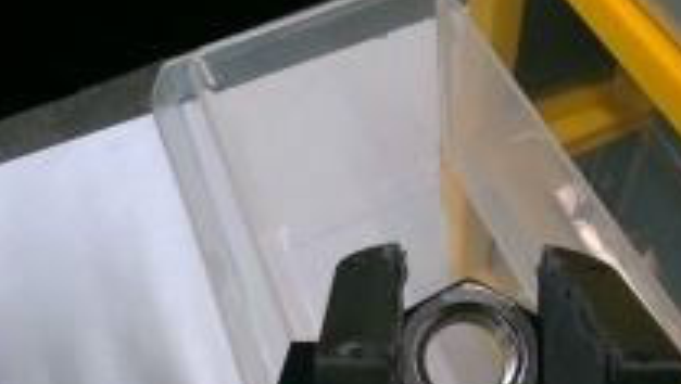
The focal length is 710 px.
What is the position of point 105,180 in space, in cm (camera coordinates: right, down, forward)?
(-13.2, -0.6, 41.4)

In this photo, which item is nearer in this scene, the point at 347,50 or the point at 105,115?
the point at 347,50

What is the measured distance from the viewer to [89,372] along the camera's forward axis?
1.146ft

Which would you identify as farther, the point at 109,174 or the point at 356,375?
the point at 109,174

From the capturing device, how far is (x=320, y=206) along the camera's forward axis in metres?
0.27

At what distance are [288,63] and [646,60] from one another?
90 mm

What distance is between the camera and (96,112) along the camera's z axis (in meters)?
1.21

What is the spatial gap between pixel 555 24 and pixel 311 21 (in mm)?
85

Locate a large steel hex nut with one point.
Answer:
[470,356]

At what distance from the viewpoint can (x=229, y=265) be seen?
0.15 meters

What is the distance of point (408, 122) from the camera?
25.0cm

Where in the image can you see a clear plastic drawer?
[314, 167]

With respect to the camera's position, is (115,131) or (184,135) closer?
(184,135)

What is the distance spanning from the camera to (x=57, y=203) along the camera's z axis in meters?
0.41

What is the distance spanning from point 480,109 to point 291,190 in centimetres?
8.2

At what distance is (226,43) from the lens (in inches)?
7.07

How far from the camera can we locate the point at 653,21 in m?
0.15

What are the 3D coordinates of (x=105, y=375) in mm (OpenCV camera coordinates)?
(-113, 90, 347)

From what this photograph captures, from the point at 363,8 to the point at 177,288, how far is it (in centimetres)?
22.7
